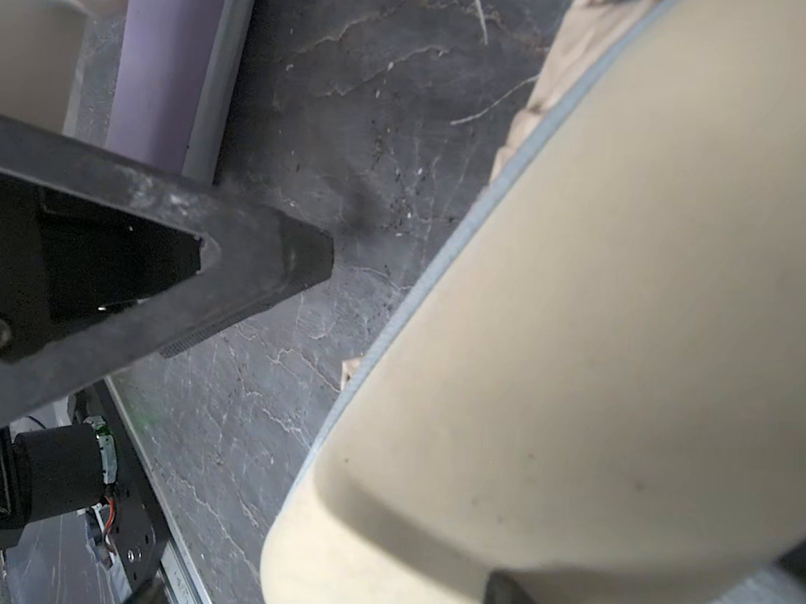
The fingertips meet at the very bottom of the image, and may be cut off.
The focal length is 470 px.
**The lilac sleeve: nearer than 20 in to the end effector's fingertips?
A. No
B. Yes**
B.

